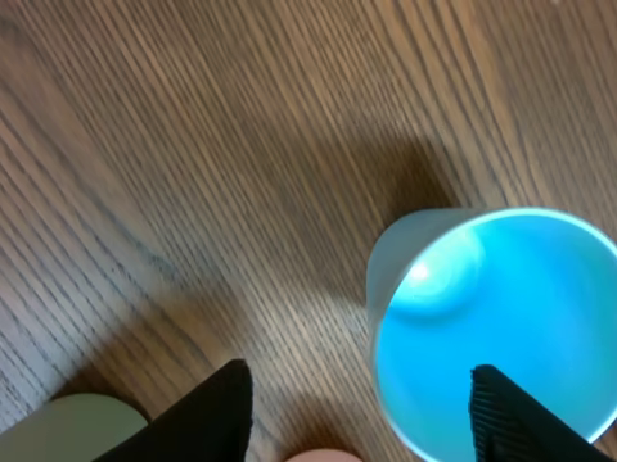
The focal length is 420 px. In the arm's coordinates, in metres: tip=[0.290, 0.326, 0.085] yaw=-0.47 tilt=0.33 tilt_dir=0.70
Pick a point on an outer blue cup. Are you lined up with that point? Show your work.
Outer blue cup: at (504, 289)
Spot straight below the gripper: (333, 276)
Error right in the picture ≈ 0.071 m
Error up in the picture ≈ -0.002 m
Picture right, in the arm's axes = (cos(yaw), sin(yaw)) = (cos(-0.47), sin(-0.47)) = (0.892, -0.453)
Picture up, in the arm's axes = (-sin(yaw), cos(yaw)) = (0.453, 0.892)
Move = error right × picture right + error up × picture up = 0.071 × (0.892, -0.453) + (-0.002) × (0.453, 0.892) = (0.062, -0.034) m
Goal = tip + move = (0.290, 0.326) + (0.062, -0.034) = (0.352, 0.292) m
Length of the move = √(0.062² + (-0.034)²) = 0.071 m
Lined up (within 0.02 m)? 0.071 ≥ 0.02, so no
